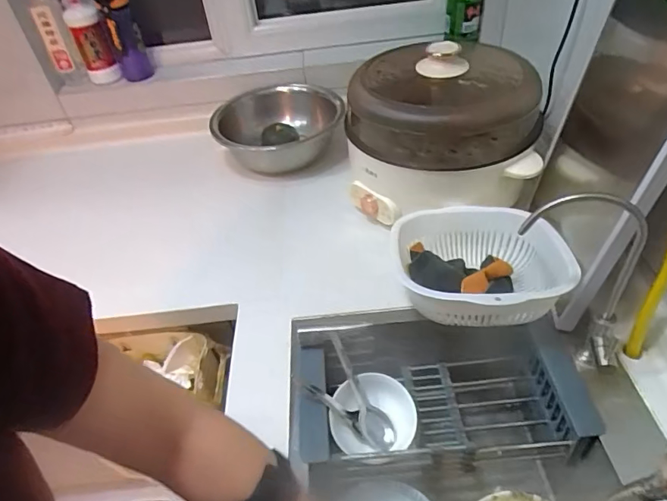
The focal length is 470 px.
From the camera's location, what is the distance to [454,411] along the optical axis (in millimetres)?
691

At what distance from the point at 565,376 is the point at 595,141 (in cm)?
38.7

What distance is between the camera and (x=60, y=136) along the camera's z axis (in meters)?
1.180

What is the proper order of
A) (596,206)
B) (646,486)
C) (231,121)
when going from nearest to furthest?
(646,486) < (596,206) < (231,121)

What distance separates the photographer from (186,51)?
1181mm

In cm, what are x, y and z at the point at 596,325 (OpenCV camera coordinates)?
(33.7, 9.6, 60.4)

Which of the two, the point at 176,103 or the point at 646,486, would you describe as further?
the point at 176,103

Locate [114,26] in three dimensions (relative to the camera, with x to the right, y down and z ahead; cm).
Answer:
(-47.4, -48.4, 102.3)

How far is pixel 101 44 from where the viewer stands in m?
1.055

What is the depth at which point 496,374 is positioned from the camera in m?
0.740

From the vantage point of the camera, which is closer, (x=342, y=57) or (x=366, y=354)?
(x=366, y=354)

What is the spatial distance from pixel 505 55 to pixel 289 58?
556 mm

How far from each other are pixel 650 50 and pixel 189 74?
1.009m

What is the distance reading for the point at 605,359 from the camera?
582 millimetres

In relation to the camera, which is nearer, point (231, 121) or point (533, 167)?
point (533, 167)

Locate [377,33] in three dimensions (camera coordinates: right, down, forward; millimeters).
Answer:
(105, -523, 1141)

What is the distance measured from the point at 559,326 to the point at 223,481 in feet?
1.721

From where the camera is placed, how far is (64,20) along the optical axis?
1.029 metres

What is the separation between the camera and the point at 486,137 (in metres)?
0.740

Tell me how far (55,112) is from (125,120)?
0.158 m

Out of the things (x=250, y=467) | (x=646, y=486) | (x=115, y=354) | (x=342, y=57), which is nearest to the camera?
(x=646, y=486)

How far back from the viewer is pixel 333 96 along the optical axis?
1.089m

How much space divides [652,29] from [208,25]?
37.17 inches
